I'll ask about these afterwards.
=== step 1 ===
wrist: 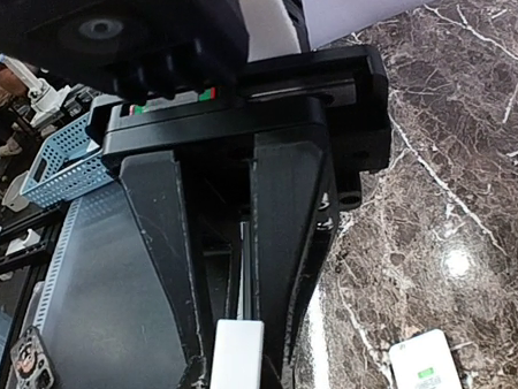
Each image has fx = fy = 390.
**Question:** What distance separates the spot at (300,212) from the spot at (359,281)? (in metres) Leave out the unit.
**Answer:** 0.343

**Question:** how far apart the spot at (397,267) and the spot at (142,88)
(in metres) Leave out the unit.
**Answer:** 0.383

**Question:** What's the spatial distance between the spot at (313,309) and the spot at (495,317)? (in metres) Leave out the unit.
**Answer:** 0.194

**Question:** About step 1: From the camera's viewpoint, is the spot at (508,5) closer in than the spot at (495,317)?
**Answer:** no

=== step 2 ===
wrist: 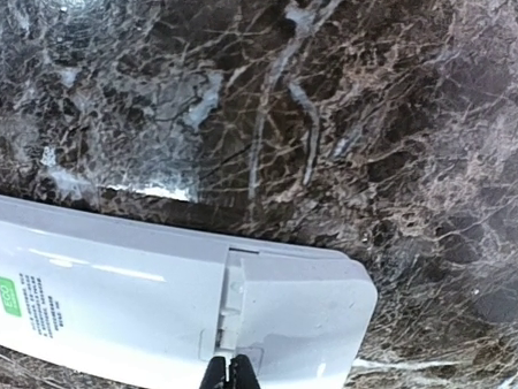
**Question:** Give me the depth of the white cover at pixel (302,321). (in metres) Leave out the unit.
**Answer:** 0.098

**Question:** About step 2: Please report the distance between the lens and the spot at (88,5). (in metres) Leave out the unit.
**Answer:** 0.085

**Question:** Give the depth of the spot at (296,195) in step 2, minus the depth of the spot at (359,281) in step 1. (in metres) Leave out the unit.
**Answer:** -0.314

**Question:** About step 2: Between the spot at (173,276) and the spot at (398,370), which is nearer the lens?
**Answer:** spot at (173,276)

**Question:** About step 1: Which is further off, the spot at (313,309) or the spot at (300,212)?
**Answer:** spot at (313,309)

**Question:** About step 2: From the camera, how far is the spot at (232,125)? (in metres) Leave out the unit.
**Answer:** 0.096

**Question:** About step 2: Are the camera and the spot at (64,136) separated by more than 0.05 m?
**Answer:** yes

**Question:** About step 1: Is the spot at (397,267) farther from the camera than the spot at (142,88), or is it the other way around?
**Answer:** spot at (397,267)

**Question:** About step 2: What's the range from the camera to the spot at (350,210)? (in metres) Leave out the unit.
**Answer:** 0.104

